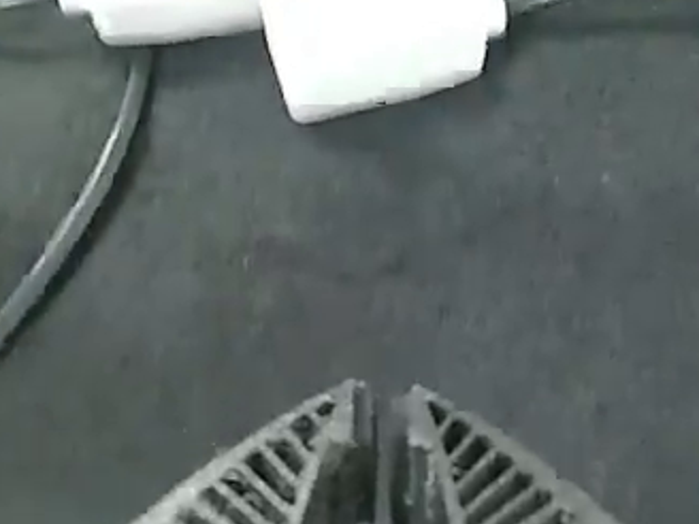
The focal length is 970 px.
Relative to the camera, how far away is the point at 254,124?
22.9 centimetres

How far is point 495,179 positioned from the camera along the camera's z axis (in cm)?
21.1

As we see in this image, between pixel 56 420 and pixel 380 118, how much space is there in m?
0.095

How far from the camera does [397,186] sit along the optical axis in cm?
21.4

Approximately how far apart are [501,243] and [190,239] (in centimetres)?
6.8

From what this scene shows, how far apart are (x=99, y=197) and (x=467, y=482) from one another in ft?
0.465

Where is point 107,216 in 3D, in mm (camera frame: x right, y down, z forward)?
(-53, -10, 222)

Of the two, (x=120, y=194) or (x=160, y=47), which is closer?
(x=120, y=194)

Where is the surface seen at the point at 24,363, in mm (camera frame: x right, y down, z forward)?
(-66, 21, 206)

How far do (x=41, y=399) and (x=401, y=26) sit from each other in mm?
110

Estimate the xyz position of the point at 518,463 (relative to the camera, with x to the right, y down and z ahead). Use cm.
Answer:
(1.9, 2.3, 10.8)

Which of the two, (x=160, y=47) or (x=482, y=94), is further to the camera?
(x=160, y=47)

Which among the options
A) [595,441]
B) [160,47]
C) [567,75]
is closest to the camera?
[595,441]

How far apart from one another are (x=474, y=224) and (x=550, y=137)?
29mm

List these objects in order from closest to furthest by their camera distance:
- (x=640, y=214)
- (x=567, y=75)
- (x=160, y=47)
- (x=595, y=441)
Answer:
1. (x=595, y=441)
2. (x=640, y=214)
3. (x=567, y=75)
4. (x=160, y=47)

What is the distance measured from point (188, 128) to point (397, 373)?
3.19 inches

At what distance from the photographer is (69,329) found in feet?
0.684

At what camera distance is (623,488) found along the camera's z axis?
0.569 ft

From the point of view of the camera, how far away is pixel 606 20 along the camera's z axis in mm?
229

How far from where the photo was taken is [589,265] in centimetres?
19.7

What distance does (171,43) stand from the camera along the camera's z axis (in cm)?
24.5

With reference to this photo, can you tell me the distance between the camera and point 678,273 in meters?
0.193

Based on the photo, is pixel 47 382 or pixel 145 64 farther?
pixel 145 64
